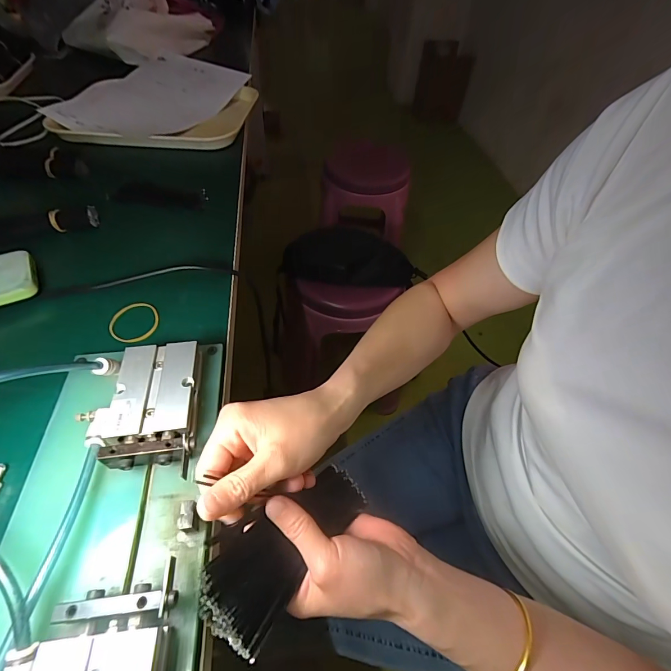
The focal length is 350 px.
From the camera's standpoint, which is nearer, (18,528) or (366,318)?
(18,528)

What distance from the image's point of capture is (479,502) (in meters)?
0.402

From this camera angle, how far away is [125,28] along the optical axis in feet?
2.333

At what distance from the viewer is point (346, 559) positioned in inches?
8.28

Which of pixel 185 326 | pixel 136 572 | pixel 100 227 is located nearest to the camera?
pixel 136 572

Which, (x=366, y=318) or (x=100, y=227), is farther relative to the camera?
(x=366, y=318)

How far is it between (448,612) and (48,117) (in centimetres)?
78.6

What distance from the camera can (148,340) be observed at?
32.3cm

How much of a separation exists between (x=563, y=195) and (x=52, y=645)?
376mm

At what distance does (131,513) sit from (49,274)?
0.933 feet

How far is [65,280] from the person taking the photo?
368mm

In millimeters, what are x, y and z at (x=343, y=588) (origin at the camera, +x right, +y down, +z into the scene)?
(5, 147, 205)

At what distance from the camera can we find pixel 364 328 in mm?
784

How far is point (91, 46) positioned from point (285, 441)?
97.8 centimetres

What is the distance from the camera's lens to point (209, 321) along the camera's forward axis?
0.331 meters

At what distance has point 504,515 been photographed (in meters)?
0.373

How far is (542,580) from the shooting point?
33.3 cm

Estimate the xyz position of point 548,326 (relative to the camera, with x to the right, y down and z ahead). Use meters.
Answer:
(0.151, -0.007, 0.250)

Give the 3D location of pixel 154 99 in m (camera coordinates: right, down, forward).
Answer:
(-0.324, -0.422, 0.633)

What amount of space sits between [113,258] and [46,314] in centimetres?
9.9

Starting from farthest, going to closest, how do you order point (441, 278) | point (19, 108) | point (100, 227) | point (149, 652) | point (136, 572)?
1. point (19, 108)
2. point (100, 227)
3. point (441, 278)
4. point (136, 572)
5. point (149, 652)

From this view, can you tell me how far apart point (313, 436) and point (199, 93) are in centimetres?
67.6

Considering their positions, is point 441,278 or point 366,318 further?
point 366,318
